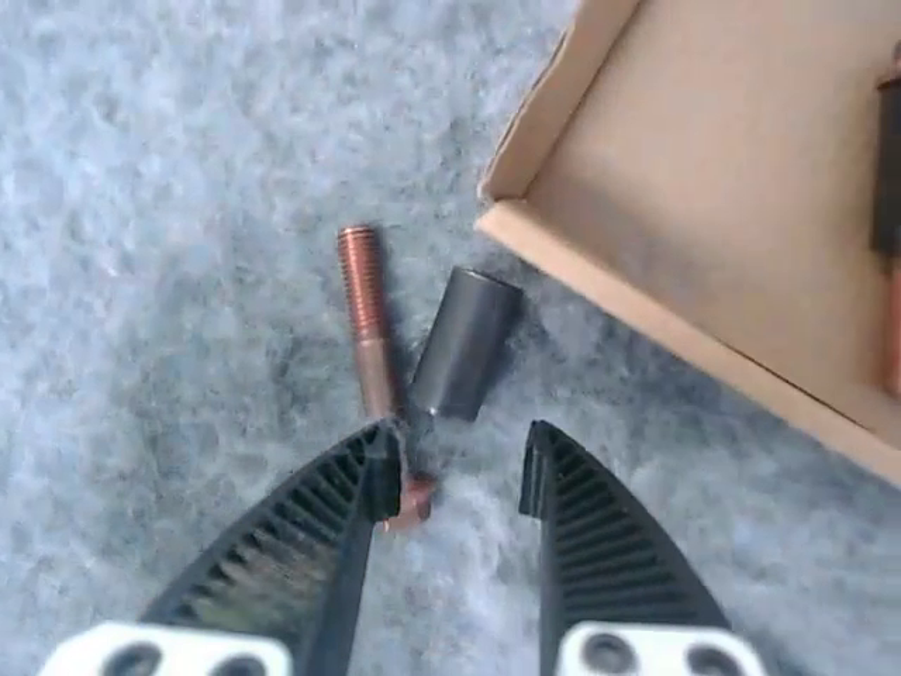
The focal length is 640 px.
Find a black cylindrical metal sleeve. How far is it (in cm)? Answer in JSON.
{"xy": [480, 306], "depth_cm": 15.2}
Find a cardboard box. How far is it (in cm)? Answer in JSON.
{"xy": [680, 172], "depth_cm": 15.6}
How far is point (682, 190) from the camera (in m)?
0.157
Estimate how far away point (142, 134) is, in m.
0.183
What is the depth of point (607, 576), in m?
0.088
